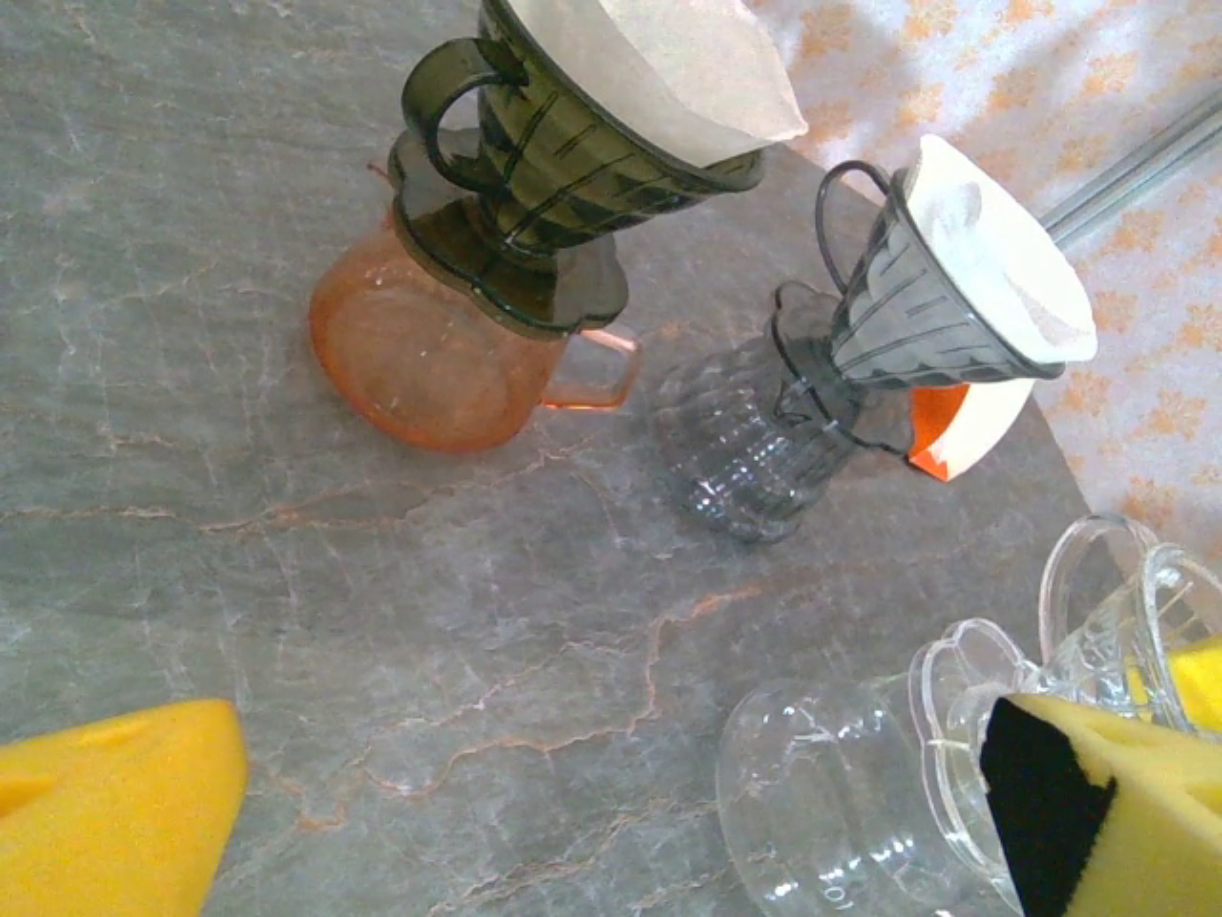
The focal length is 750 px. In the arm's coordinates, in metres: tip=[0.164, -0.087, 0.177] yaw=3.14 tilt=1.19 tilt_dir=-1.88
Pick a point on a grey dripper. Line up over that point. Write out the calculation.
Grey dripper: at (907, 304)
Spot straight below the gripper: (249, 888)
Error right in the picture: about 0.152 m
Error up in the picture: about 0.192 m
Picture right, in the arm's axes = (cos(yaw), sin(yaw)) = (cos(3.14), sin(3.14)) = (-1.000, 0.002)
Picture up, in the arm's axes = (-sin(yaw), cos(yaw)) = (-0.002, -1.000)
Move = error right * picture right + error up * picture up = 0.152 * (-1.000, 0.002) + 0.192 * (-0.002, -1.000) = (-0.152, -0.192) m
New position = tip + move = (0.164, -0.087) + (-0.152, -0.192) = (0.012, -0.279) m
Length of the move = sqrt((-0.152)^2 + (-0.192)^2) = 0.245 m
Lined up already (within 0.02 m)? 0.245 >= 0.02, so no
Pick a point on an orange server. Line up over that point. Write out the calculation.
Orange server: at (428, 354)
Spot straight below the gripper: (249, 888)
Error right in the picture: about 0.017 m
Error up in the picture: about 0.205 m
Picture right, in the arm's axes = (cos(yaw), sin(yaw)) = (cos(3.14), sin(3.14)) = (-1.000, 0.002)
Picture up, in the arm's axes = (-sin(yaw), cos(yaw)) = (-0.002, -1.000)
Move = error right * picture right + error up * picture up = 0.017 * (-1.000, 0.002) + 0.205 * (-0.002, -1.000) = (-0.017, -0.205) m
New position = tip + move = (0.164, -0.087) + (-0.017, -0.205) = (0.147, -0.292) m
Length of the move = sqrt((-0.017)^2 + (-0.205)^2) = 0.206 m
Lined up already (within 0.02 m)? 0.206 >= 0.02, so no
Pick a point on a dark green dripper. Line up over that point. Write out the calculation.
Dark green dripper: at (556, 161)
Spot straight below the gripper: (249, 888)
Error right in the picture: about 0.002 m
Error up in the picture: about 0.166 m
Picture right, in the arm's axes = (cos(yaw), sin(yaw)) = (cos(3.14), sin(3.14)) = (-1.000, 0.002)
Picture up, in the arm's axes = (-sin(yaw), cos(yaw)) = (-0.002, -1.000)
Move = error right * picture right + error up * picture up = 0.002 * (-1.000, 0.002) + 0.166 * (-0.002, -1.000) = (-0.002, -0.166) m
New position = tip + move = (0.164, -0.087) + (-0.002, -0.166) = (0.162, -0.253) m
Length of the move = sqrt((-0.002)^2 + (-0.166)^2) = 0.166 m
Lined up already (within 0.02 m)? 0.166 >= 0.02, so no
